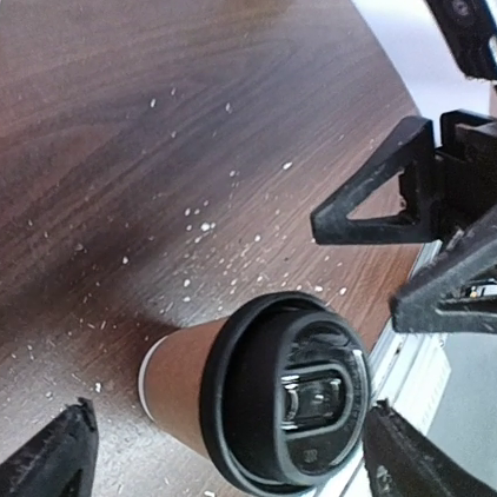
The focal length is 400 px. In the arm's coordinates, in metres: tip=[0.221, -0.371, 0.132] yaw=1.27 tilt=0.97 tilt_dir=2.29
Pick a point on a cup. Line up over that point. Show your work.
Cup: pixel (192, 385)
Going straight down, the gripper lands at: (90, 390)
Offset right in the image ≈ 0.019 m
Offset up in the image ≈ 0.008 m
Image right, in the arm's axes = (cos(yaw), sin(yaw)) = (cos(1.27), sin(1.27)) = (0.296, 0.955)
Image up, in the arm's axes = (-sin(yaw), cos(yaw)) = (-0.955, 0.296)
Move = offset right × image right + offset up × image up = 0.019 × (0.296, 0.955) + 0.008 × (-0.955, 0.296) = (-0.002, 0.021) m
Goal = tip + move = (0.221, -0.371) + (-0.002, 0.021) = (0.219, -0.350) m
Length of the move = √((-0.002)² + 0.021²) = 0.021 m
Lined up to begin with (within 0.02 m)? 0.021 ≥ 0.02, so no
